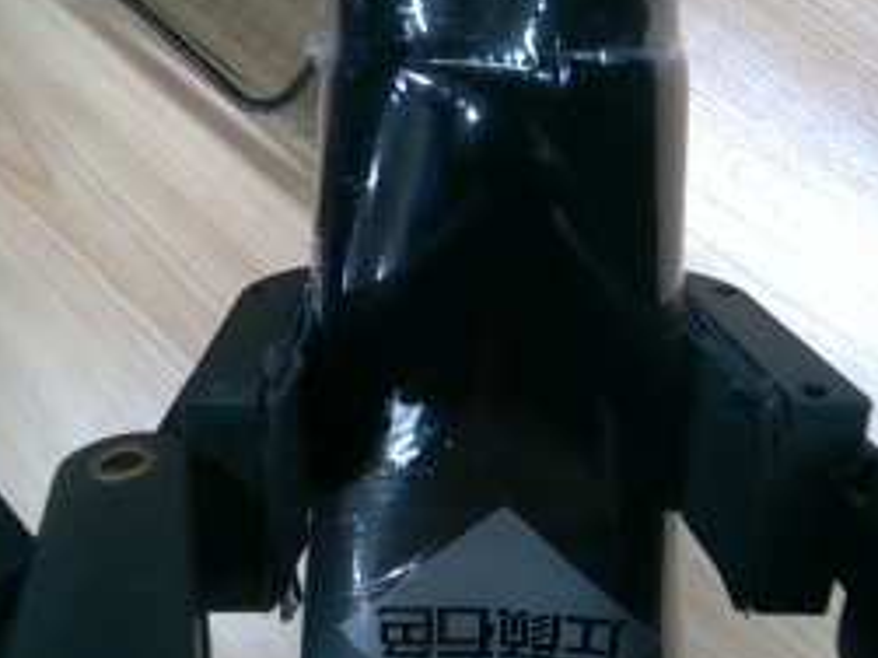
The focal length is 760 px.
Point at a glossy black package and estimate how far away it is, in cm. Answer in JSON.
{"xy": [491, 439], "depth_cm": 7.7}
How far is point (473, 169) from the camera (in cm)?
7.5
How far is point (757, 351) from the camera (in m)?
0.079
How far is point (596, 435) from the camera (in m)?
0.078
